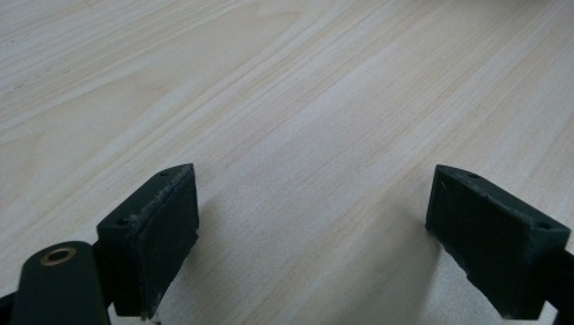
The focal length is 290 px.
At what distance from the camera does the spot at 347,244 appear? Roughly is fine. ~10 cm
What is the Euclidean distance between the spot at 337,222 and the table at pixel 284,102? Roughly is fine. ~6 cm
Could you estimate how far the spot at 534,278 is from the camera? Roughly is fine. ~6 cm
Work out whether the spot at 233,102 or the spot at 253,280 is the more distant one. The spot at 233,102
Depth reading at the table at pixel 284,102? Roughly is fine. ~13 cm
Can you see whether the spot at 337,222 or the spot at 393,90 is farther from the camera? The spot at 393,90
